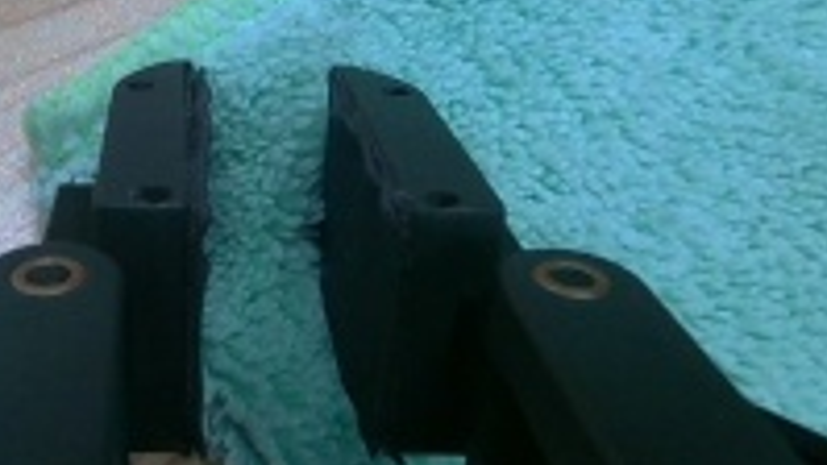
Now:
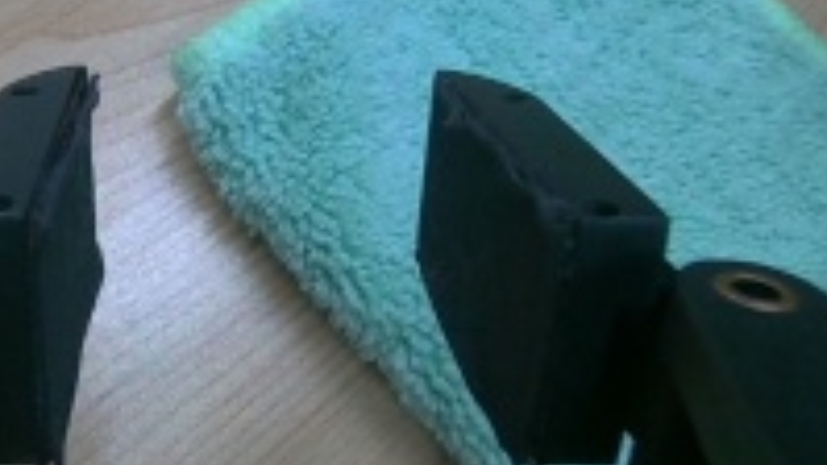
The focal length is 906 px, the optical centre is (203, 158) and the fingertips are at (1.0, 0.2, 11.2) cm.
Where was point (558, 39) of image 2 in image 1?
[624, 32]
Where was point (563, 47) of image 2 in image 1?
[631, 46]
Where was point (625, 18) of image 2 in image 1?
out of view
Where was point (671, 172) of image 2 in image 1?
[793, 238]
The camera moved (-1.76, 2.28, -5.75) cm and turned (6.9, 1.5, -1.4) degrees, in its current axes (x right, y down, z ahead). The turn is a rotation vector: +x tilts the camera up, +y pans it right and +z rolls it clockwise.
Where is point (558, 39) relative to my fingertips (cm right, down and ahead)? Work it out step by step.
Match in image 1: (624, 32)
Lens distortion: small
Without the rotation = (624, 32) rotated by (-6.9, -1.5, 1.4) degrees = (594, 153)
Disparity in y = 153 - 39 = 114 px
Pixels from centre = 153 - 158 = -5 px
Depth = (focal length * move down - pixels from centre * move ahead) / disparity = (906 * 2.28 - (-5) * (-5.75)) / 114 = (2065.68 - 28.75) / 114 = 2036.93 / 114 = 17.9 cm
Right of the camera = (x - centre x) * depth / focal length = (558 - 203) * 17.9 / 906 = 7.0 cm
Down from the camera = (y - centre y) * depth / focal length = (39 - 158) * 17.9 / 906 = -2.4 cm
Offset = (right, down, depth) - fingertips = (7.0, -2.4, 17.9) - (1.0, 0.2, 11.2) = (6.0, -2.6, 6.7) cm
Would closing now pinch that exact spot? no
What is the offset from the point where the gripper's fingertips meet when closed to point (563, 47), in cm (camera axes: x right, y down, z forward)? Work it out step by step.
Match in image 1: (631, 46)
Lens distortion: small
Without the rotation = (631, 46) rotated by (-6.9, -1.5, 1.4) degrees = (601, 166)
Disparity in y = 166 - 47 = 119 px
Pixels from centre = 166 - 158 = 8 px
Depth = (focal length * move down - pixels from centre * move ahead) / disparity = (906 * 2.28 - 8 * (-5.75)) / 119 = (2065.68 - (-46)) / 119 = 2111.68 / 119 = 17.7 cm
Right of the camera = (x - centre x) * depth / focal length = (563 - 203) * 17.7 / 906 = 7.0 cm
Down from the camera = (y - centre y) * depth / focal length = (47 - 158) * 17.7 / 906 = -2.2 cm
Offset = (right, down, depth) - fingertips = (7.0, -2.2, 17.7) - (1.0, 0.2, 11.2) = (6.0, -2.4, 6.5) cm
Would closing now pinch that exact spot? no
